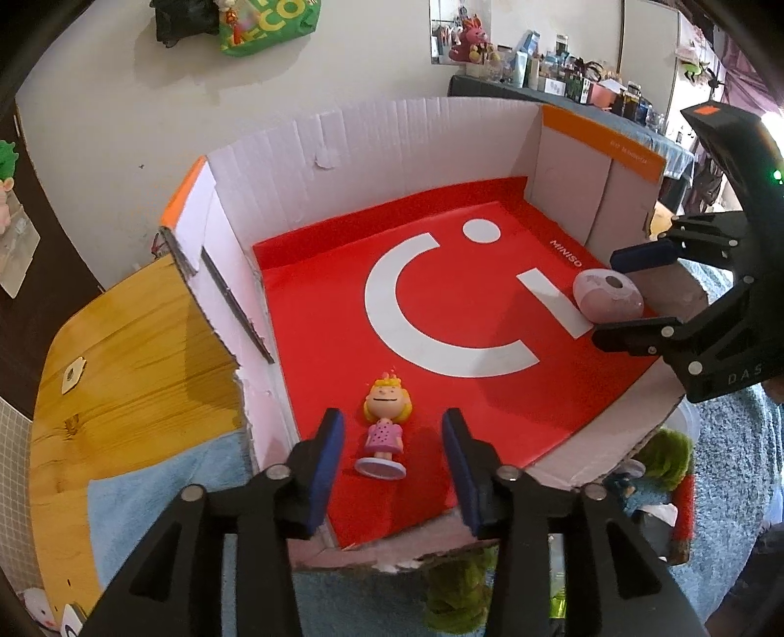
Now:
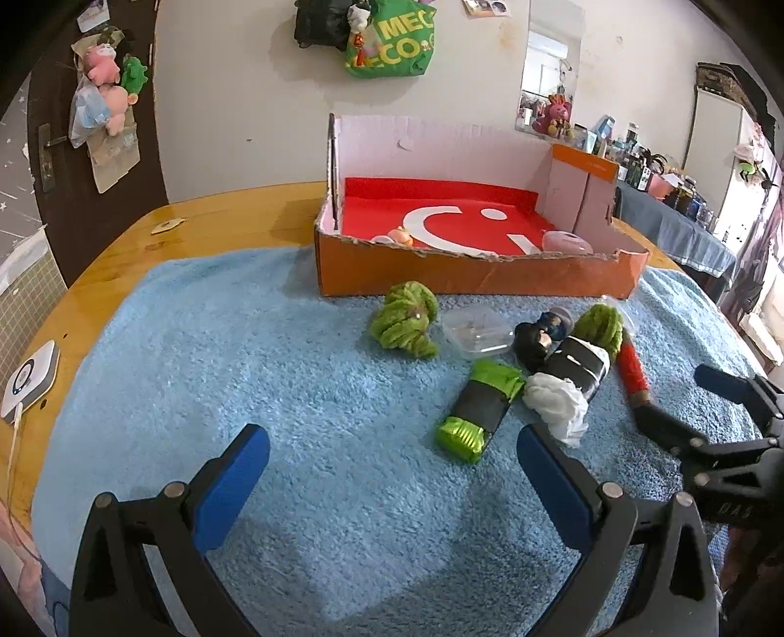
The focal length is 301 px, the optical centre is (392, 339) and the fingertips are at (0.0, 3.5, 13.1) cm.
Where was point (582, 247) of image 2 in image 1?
[636, 305]
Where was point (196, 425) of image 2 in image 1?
out of view
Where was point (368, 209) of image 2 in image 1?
[304, 285]
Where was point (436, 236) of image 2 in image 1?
[425, 334]
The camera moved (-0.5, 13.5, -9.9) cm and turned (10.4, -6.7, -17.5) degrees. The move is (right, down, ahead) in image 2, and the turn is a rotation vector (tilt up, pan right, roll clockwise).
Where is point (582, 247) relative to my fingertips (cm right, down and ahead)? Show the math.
Same point in image 1: (636, 305)
Lens distortion: too large to triangulate
Depth by eye ≈ 22.6 cm
Right of the camera ≈ 17.4 cm
Down from the camera ≈ -8.4 cm
From the fingertips = (right, down, depth) - fingertips = (17.4, -8.4, 22.6) - (0.0, 3.5, 13.1) = (17.4, -11.9, 9.5) cm
If I closed now, would that point be between the fingertips? no
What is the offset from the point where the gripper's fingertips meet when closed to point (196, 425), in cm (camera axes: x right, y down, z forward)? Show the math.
Same point in image 1: out of view, so can't triangulate
Depth by eye ≈ 12.3 cm
Right of the camera ≈ -9.8 cm
Down from the camera ≈ 4.3 cm
From the fingertips = (right, down, depth) - fingertips = (-9.8, 4.3, 12.3) - (0.0, 3.5, 13.1) = (-9.8, 0.8, -0.8) cm
If I closed now, would that point be between the fingertips? no
